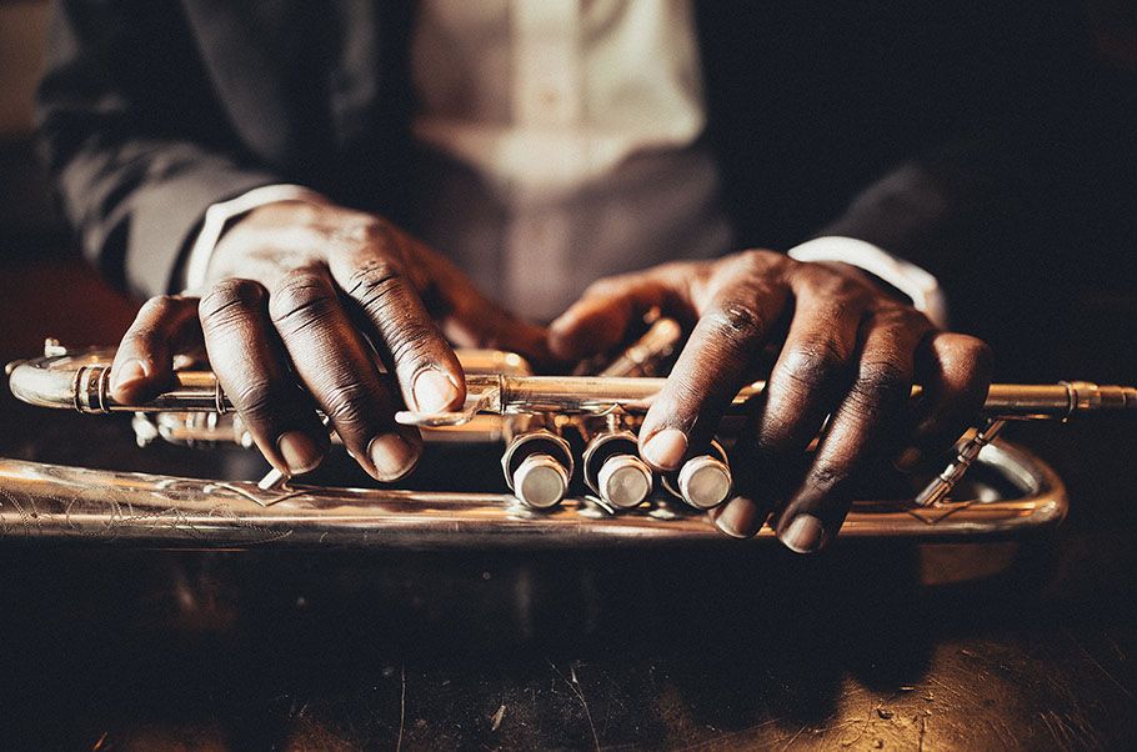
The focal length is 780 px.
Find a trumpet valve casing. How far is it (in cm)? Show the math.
Pixel: (537, 467)
Opposite edges: (531, 431), (544, 509)
Size in pixels = sqrt((544 - 531)^2 + (509 - 431)^2) = 79 px
True size: about 2.0 cm
Depth = focal length * true size / size in pixels = 780 * 2.0 / 79 = 19.7 cm
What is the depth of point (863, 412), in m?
0.185
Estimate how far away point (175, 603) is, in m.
0.200
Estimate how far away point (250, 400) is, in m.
0.174
